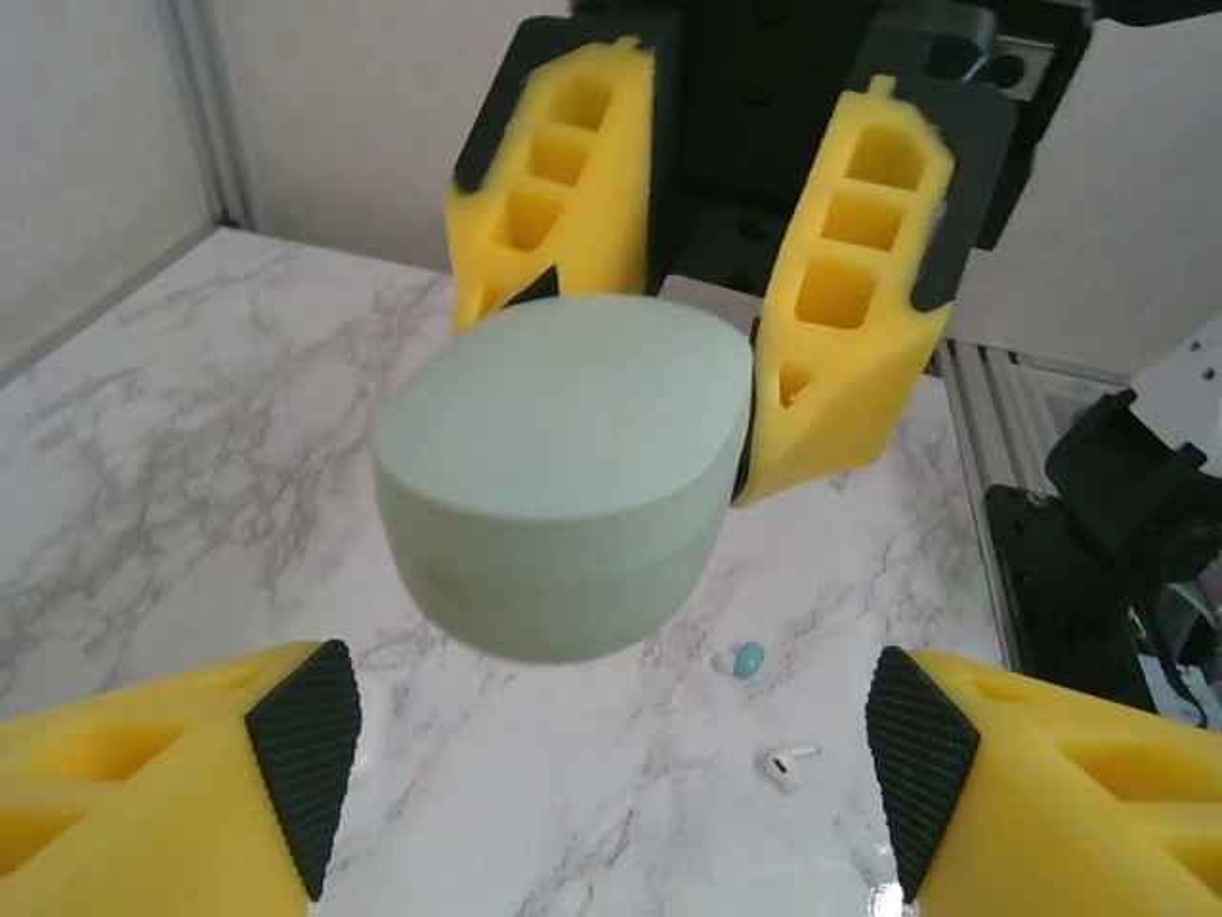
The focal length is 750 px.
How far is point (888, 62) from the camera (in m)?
0.116
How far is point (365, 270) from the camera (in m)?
0.710
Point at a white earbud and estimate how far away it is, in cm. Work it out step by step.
Position in the image: (783, 765)
Edge pixels: (773, 781), (808, 746)
Size in pixels = √((808 - 773)² + (781 - 746)²) = 49 px
Physical size ≈ 2.7 cm
Depth = focal length × physical size / size in pixels = 750 × 2.7 / 49 = 41.3 cm
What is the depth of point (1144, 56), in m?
0.551
